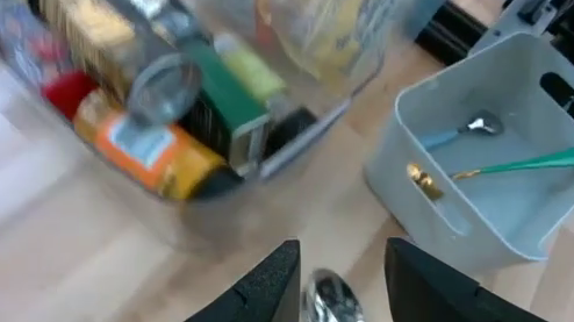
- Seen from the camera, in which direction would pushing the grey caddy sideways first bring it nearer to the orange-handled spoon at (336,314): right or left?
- left
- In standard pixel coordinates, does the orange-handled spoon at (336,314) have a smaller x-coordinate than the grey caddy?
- yes
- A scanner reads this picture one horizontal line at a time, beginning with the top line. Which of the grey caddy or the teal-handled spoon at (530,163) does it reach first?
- the teal-handled spoon
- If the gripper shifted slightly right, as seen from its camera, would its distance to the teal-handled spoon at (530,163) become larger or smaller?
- smaller
